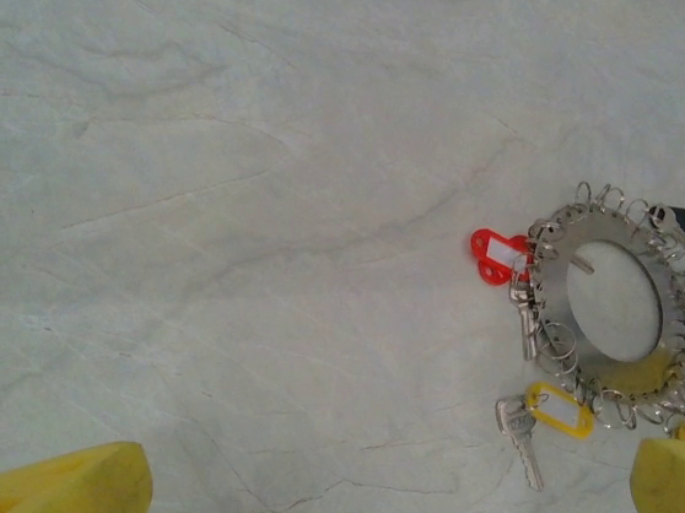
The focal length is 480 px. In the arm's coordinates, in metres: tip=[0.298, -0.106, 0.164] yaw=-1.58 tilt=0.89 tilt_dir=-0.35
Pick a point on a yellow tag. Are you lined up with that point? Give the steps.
Yellow tag: pixel (557, 408)
Going straight down, the gripper lands at: (266, 469)
Gap right in the image ≈ 0.166 m
Gap up in the image ≈ 0.033 m
Image right, in the arm's axes = (cos(yaw), sin(yaw)) = (cos(-1.58), sin(-1.58)) = (-0.009, -1.000)
Image up, in the arm's axes = (-sin(yaw), cos(yaw)) = (1.000, -0.009)
Move = gap right * image right + gap up * image up = 0.166 * (-0.009, -1.000) + 0.033 * (1.000, -0.009) = (0.032, -0.166) m
New position = tip + move = (0.298, -0.106) + (0.032, -0.166) = (0.330, -0.272) m
Length of the move = sqrt(0.032^2 + (-0.166)^2) = 0.169 m
Lined up (within 0.02 m)? 0.169 >= 0.02, so no
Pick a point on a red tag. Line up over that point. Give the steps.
Red tag: pixel (494, 253)
Going straight down, the gripper lands at: (266, 469)
Gap right in the image ≈ 0.126 m
Gap up in the image ≈ 0.124 m
Image right, in the arm's axes = (cos(yaw), sin(yaw)) = (cos(-1.58), sin(-1.58)) = (-0.009, -1.000)
Image up, in the arm's axes = (-sin(yaw), cos(yaw)) = (1.000, -0.009)
Move = gap right * image right + gap up * image up = 0.126 * (-0.009, -1.000) + 0.124 * (1.000, -0.009) = (0.123, -0.127) m
New position = tip + move = (0.298, -0.106) + (0.123, -0.127) = (0.421, -0.233) m
Length of the move = sqrt(0.123^2 + (-0.127)^2) = 0.177 m
Lined up already (within 0.02 m)? 0.177 >= 0.02, so no
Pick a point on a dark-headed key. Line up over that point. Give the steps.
Dark-headed key: pixel (675, 217)
Going straight down, the gripper lands at: (266, 469)
Gap right in the image ≈ 0.301 m
Gap up in the image ≈ 0.184 m
Image right, in the arm's axes = (cos(yaw), sin(yaw)) = (cos(-1.58), sin(-1.58)) = (-0.009, -1.000)
Image up, in the arm's axes = (-sin(yaw), cos(yaw)) = (1.000, -0.009)
Move = gap right * image right + gap up * image up = 0.301 * (-0.009, -1.000) + 0.184 * (1.000, -0.009) = (0.181, -0.303) m
New position = tip + move = (0.298, -0.106) + (0.181, -0.303) = (0.479, -0.409) m
Length of the move = sqrt(0.181^2 + (-0.303)^2) = 0.353 m
Lined up already (within 0.02 m)? 0.353 >= 0.02, so no
